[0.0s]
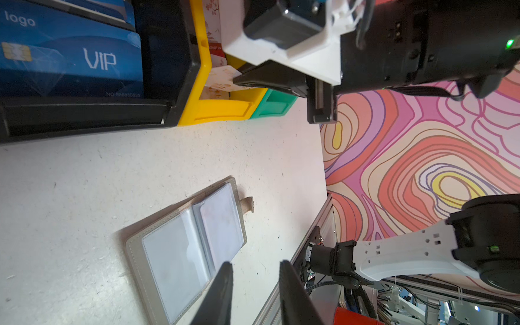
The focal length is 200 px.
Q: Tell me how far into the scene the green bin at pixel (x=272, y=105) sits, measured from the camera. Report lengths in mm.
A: 328
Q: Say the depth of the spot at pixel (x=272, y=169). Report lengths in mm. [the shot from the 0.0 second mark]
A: 401
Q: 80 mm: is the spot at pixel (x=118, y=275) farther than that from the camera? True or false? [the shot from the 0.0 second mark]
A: True
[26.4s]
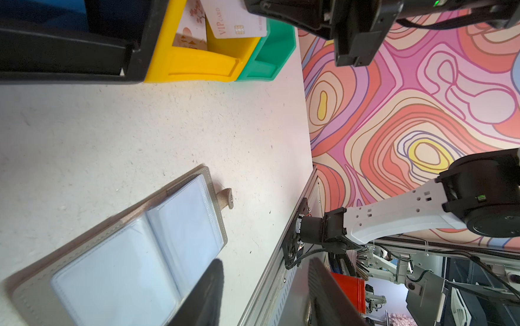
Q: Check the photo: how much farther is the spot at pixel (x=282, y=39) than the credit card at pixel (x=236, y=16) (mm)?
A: 132
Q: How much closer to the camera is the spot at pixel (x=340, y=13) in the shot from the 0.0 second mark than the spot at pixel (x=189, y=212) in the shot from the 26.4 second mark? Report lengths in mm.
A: 110
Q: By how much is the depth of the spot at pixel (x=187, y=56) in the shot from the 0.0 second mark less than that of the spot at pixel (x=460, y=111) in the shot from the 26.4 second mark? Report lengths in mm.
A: 383
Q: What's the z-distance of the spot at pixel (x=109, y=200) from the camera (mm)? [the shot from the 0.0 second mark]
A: 166
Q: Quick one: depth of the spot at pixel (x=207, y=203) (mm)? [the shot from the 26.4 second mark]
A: 225
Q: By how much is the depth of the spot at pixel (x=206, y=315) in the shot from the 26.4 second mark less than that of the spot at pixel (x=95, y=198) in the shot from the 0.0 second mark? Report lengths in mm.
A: 87
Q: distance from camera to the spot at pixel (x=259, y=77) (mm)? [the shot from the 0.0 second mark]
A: 179
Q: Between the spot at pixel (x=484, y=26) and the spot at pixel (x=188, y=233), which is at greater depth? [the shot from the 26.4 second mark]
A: spot at pixel (x=484, y=26)
